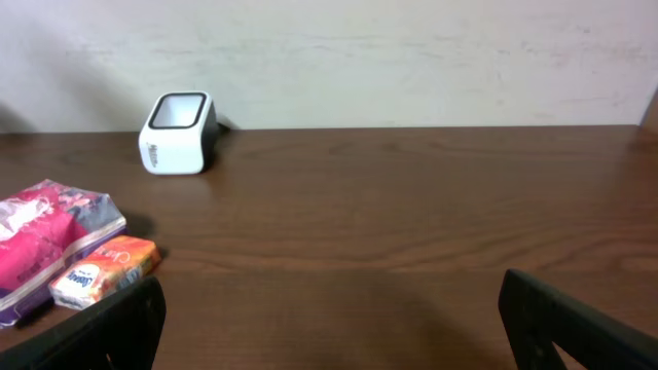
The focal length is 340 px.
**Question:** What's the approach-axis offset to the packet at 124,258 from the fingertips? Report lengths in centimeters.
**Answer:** 16.9 centimeters or so.

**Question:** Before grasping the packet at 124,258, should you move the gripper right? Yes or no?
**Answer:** No

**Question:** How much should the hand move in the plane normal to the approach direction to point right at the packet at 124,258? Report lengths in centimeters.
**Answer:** Shift 18.1 centimeters left and 11.3 centimeters down.

